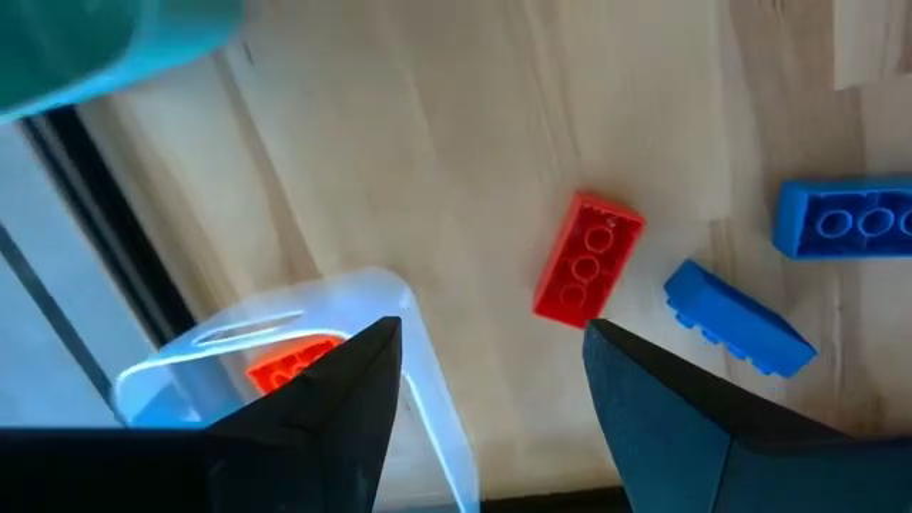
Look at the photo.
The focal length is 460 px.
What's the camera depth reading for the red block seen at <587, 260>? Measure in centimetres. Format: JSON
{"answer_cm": 22.3}

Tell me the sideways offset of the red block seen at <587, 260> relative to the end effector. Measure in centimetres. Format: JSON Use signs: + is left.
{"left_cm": -5.1}

